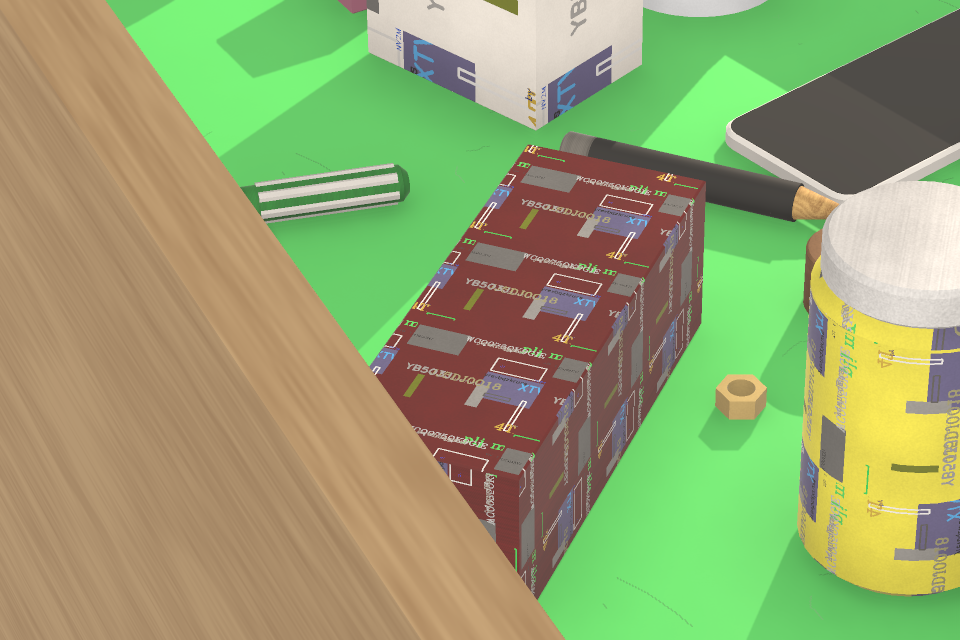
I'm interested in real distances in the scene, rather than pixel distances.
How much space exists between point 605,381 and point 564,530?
53 millimetres

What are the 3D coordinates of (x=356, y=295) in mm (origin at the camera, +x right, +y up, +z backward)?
(-47, 9, -1288)

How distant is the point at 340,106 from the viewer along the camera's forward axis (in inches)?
55.00

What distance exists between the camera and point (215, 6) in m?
1.464

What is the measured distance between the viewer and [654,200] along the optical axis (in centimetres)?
122.1

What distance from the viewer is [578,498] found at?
1.162 metres

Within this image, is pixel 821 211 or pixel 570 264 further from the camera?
pixel 821 211

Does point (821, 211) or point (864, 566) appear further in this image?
point (821, 211)

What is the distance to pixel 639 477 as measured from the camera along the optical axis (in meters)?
1.196

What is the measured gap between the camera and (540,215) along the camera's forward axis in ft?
3.983

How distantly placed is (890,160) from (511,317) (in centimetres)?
24.4

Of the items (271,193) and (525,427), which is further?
(271,193)

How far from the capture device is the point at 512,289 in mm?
1177

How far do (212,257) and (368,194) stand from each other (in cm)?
72.6

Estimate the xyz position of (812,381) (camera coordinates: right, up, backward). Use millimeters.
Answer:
(110, -20, -1115)

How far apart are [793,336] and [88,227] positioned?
642 millimetres

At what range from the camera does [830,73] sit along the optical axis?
1.398m

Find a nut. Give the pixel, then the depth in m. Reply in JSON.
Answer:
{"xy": [740, 397], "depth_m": 1.219}

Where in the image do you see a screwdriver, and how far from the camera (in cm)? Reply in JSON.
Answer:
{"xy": [329, 192], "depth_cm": 132.3}
